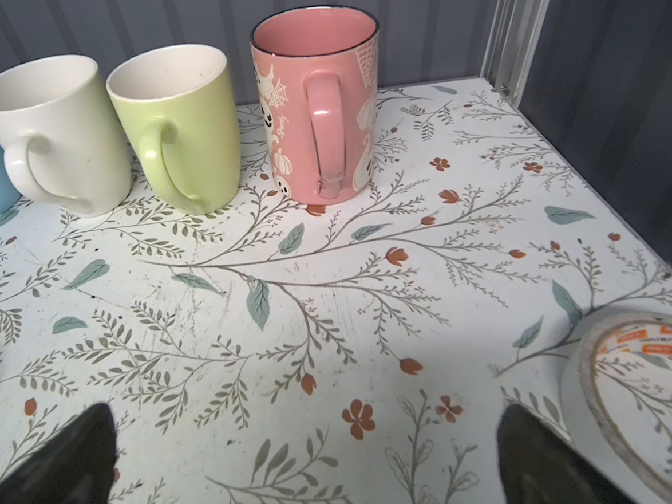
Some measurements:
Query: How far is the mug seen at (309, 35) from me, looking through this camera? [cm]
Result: 28.7 cm
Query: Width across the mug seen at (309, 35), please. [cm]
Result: 7.6 cm
